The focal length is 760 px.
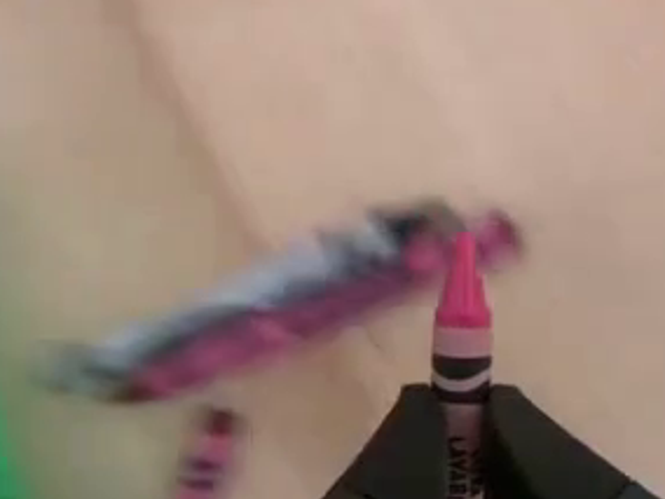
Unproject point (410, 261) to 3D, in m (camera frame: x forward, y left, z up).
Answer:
(0.142, -0.015, -0.002)

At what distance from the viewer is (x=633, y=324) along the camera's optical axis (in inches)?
5.44

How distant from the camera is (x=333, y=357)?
0.501 feet

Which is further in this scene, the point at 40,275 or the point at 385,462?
the point at 40,275

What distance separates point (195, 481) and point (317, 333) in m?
0.040

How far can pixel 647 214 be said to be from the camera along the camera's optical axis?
13.8cm

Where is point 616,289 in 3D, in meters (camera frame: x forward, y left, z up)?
(0.139, -0.054, -0.008)

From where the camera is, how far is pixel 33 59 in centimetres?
16.9

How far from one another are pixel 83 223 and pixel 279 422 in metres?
0.059

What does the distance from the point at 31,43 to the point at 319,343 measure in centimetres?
8.9

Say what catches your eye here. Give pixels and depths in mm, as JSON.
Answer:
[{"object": "magenta crayon", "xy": [462, 336], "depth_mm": 99}]

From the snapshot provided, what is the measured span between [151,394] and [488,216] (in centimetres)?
7.8

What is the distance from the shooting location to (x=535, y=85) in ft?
0.468

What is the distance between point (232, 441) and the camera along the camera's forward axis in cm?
15.5

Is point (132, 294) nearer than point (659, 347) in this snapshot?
No

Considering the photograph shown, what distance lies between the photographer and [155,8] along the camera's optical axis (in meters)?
0.162

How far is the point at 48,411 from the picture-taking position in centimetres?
16.8

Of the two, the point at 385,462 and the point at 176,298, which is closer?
the point at 385,462
